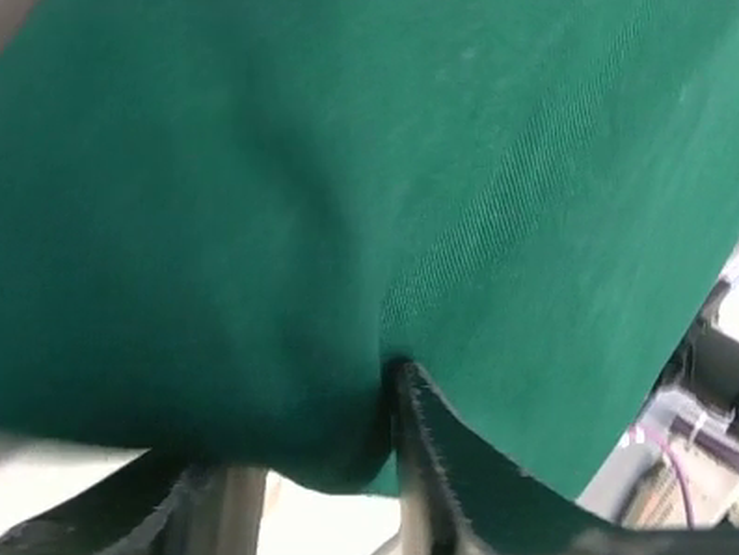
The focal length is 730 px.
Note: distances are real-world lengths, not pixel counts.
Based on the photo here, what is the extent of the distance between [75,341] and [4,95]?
1.47 inches

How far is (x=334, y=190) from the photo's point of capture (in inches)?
4.88

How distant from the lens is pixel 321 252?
0.13 meters

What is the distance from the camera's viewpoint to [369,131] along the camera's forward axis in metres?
0.12

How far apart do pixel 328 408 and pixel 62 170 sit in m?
0.07

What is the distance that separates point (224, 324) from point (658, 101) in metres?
0.13

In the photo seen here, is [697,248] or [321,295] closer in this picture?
[321,295]

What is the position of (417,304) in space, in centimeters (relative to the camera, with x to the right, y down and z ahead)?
(1.0, 0.5, 15.1)

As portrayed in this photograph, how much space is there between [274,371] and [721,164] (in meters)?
0.17

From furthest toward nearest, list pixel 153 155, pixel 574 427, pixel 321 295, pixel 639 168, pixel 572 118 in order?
pixel 574 427, pixel 639 168, pixel 572 118, pixel 321 295, pixel 153 155

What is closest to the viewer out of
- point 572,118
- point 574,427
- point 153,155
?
point 153,155

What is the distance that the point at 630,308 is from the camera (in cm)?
22.4

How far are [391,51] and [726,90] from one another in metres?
0.13

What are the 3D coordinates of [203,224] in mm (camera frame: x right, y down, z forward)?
(-26, -8, 112)

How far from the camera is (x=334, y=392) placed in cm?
13.8

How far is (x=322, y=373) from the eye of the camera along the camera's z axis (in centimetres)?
13.5

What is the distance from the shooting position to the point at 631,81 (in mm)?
171

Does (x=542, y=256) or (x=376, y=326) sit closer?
(x=376, y=326)

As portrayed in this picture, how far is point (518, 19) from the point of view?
0.14 m

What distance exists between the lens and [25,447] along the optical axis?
0.438ft

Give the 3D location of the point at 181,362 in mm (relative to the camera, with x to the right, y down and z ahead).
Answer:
(-31, 14, 119)

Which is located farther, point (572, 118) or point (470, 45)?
point (572, 118)
